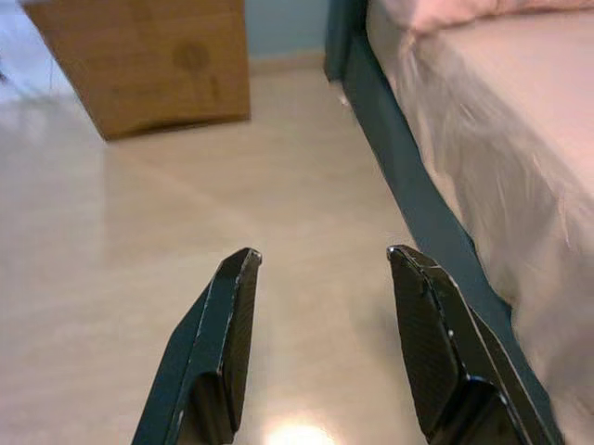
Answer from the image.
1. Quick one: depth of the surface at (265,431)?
28.3in.
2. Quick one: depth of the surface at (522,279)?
22.3in.
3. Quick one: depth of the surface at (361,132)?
43.5in.
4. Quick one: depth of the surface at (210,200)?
37.5in.
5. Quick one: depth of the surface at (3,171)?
38.6in.
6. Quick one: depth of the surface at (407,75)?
30.8in.
